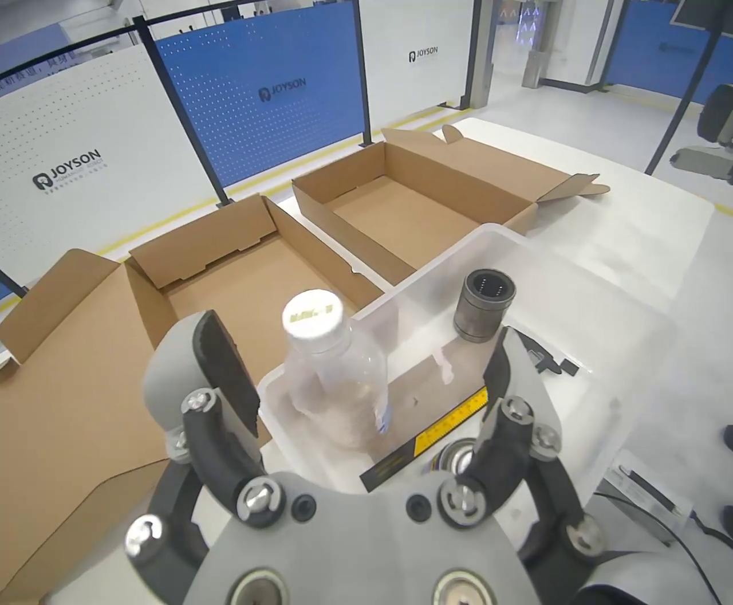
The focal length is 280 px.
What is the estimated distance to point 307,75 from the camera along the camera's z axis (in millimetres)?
1990

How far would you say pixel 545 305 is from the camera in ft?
0.97

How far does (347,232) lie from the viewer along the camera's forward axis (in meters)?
0.39

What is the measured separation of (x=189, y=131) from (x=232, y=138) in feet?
0.93

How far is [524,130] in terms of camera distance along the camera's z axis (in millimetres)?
2504

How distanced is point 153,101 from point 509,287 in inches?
91.69

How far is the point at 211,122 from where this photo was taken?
1.83 metres

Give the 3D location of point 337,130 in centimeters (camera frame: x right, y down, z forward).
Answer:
(-21.6, -164.8, 240.1)

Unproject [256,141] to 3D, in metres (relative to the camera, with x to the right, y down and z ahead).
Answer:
(-0.816, -1.349, 2.076)

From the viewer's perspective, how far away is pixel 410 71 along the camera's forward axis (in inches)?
96.08

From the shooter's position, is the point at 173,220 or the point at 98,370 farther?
the point at 173,220

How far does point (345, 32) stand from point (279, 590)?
113.83 inches

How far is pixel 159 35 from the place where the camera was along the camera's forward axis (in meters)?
1.42

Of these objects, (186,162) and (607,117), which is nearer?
(186,162)

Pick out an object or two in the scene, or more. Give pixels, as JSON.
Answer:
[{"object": "white cap", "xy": [314, 317]}]

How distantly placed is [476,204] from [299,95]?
2.30 m

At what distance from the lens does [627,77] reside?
9.214ft
